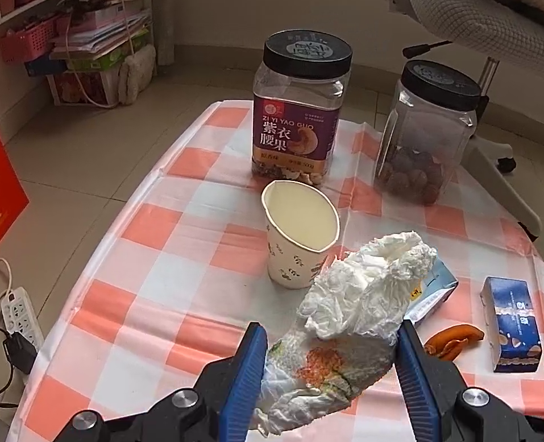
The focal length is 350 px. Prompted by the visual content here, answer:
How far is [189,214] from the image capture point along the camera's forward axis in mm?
399

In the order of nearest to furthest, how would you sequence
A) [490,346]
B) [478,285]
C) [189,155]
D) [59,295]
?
1. [490,346]
2. [478,285]
3. [189,155]
4. [59,295]

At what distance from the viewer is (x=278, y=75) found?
33.6cm

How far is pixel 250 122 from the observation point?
52.9 centimetres

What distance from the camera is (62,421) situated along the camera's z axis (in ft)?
0.764

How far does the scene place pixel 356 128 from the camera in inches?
20.61

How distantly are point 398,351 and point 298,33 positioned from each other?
0.363 meters

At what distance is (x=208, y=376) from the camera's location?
0.289 feet

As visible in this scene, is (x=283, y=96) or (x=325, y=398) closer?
(x=325, y=398)

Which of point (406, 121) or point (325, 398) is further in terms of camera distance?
point (406, 121)

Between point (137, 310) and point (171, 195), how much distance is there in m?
0.157

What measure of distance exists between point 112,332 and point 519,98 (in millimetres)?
1421

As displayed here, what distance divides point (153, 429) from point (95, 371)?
26.3 centimetres

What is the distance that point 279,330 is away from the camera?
1.000ft

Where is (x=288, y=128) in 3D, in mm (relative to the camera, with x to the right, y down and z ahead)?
(16, -101, 378)

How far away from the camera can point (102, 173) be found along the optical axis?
2.853ft

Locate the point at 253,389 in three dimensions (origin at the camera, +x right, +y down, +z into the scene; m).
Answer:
(-0.007, 0.050, 0.096)

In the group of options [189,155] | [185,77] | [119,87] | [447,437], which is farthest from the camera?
[185,77]

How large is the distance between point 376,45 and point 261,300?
1.099 metres

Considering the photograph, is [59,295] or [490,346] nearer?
[490,346]

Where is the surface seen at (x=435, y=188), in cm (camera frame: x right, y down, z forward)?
(20.5, -4.4, 40.8)

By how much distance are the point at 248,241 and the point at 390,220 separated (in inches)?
6.57

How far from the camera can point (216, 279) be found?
34.2 centimetres
